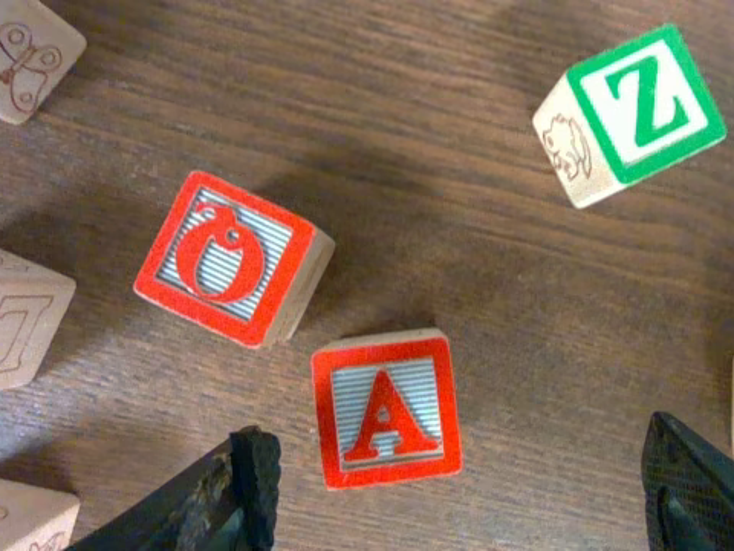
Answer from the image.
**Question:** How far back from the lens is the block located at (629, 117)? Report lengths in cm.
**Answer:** 11.7

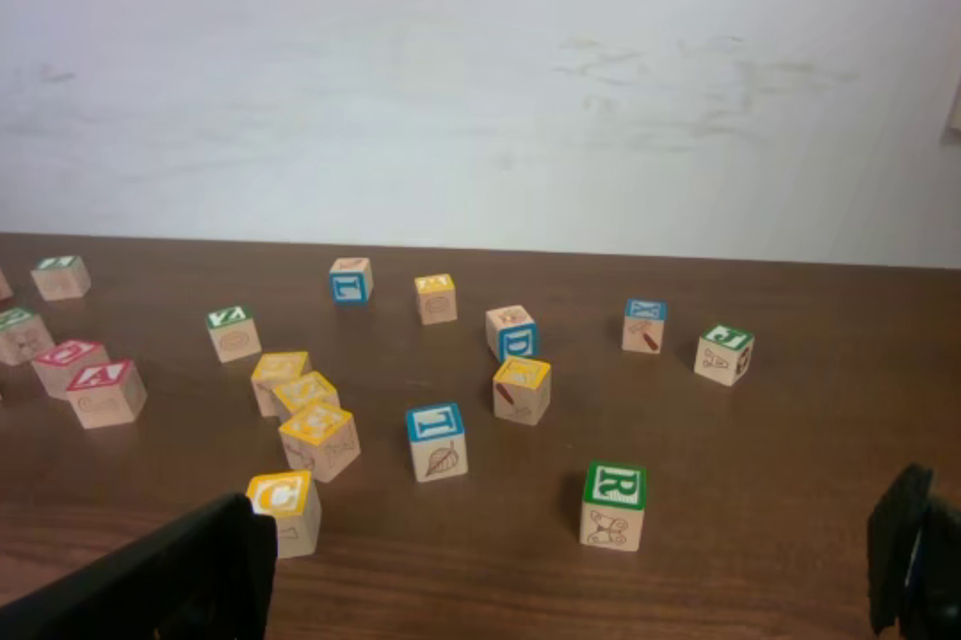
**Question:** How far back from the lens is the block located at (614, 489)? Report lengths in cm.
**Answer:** 28.8

